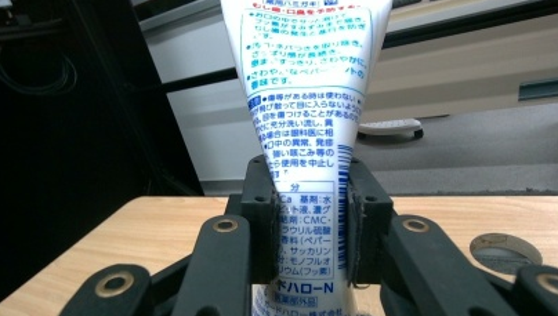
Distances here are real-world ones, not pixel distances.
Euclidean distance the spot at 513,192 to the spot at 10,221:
1.8 metres
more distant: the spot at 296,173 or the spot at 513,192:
the spot at 513,192
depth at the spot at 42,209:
1.0 metres
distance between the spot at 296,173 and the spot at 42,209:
1.3 metres
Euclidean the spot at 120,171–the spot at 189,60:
0.6 metres
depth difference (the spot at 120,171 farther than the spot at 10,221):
0.4 metres
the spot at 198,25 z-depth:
1.3 metres
